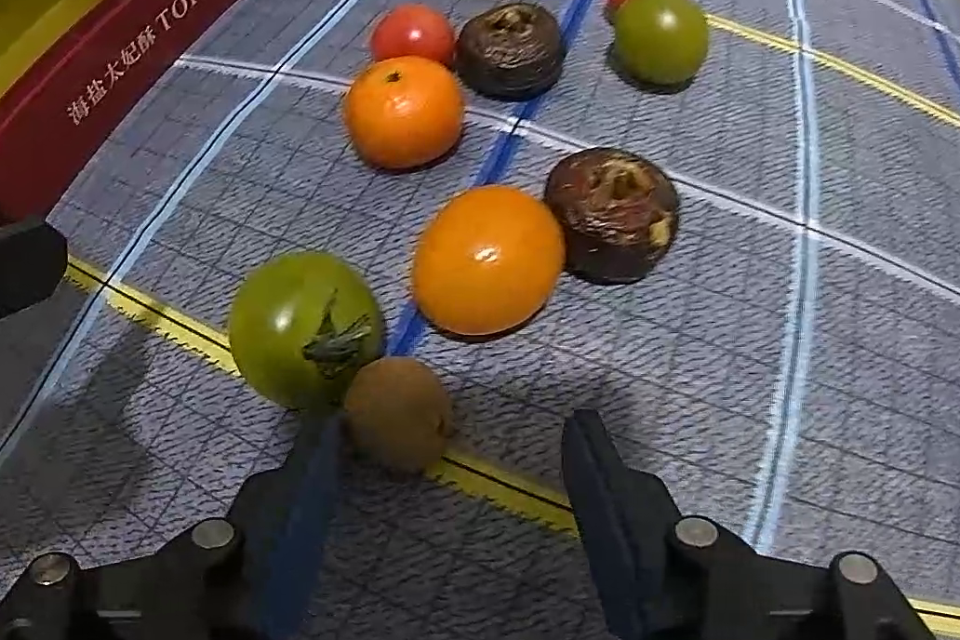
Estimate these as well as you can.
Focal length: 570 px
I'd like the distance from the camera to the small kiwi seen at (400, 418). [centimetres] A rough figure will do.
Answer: approx. 12 cm
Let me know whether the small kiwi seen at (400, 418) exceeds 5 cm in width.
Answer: no
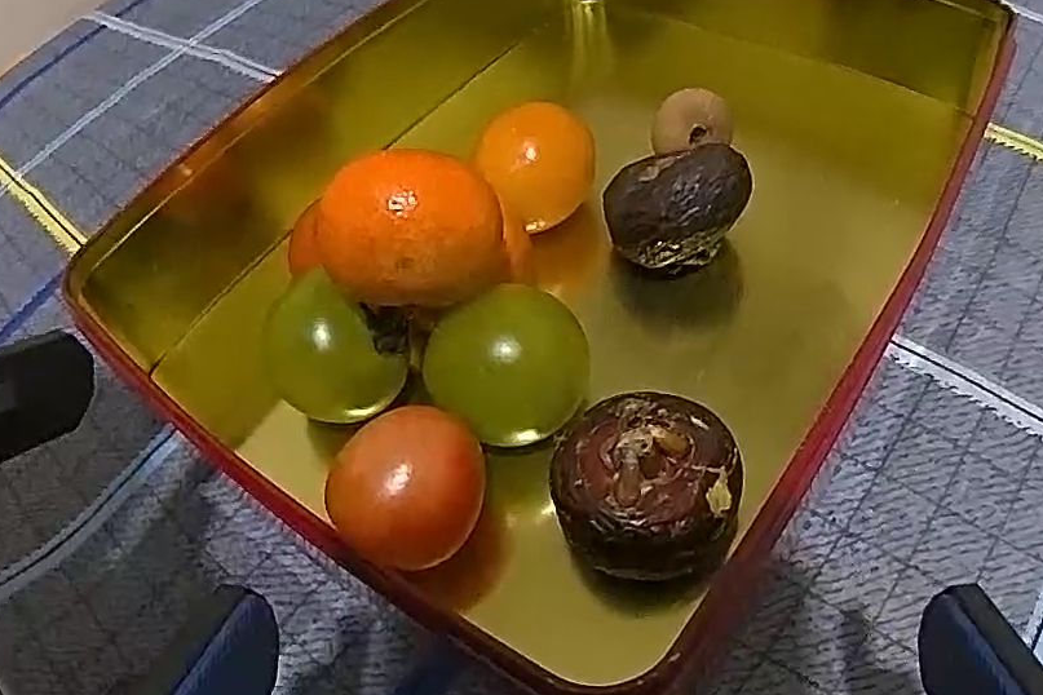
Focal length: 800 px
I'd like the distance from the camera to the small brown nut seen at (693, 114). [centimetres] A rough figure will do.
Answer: approx. 22 cm
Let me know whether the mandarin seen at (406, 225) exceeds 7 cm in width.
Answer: no
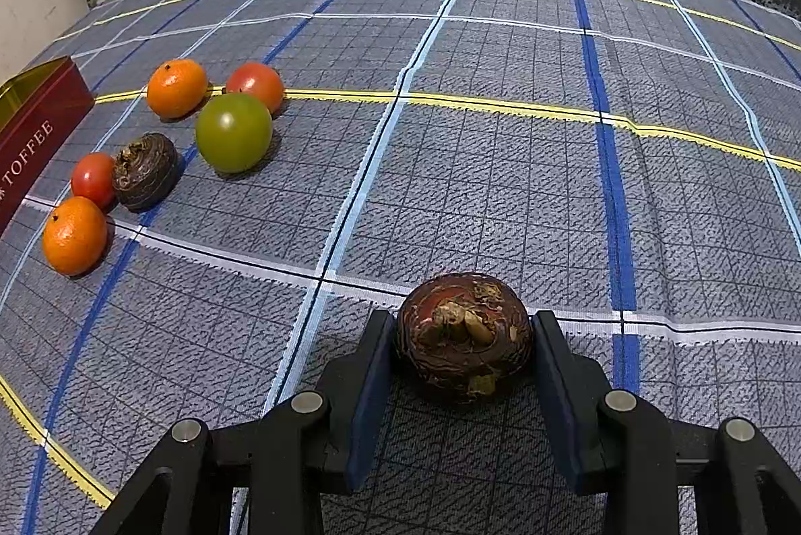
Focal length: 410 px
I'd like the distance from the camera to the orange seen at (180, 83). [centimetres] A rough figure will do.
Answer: approx. 19 cm
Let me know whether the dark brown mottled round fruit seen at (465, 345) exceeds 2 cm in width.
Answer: yes
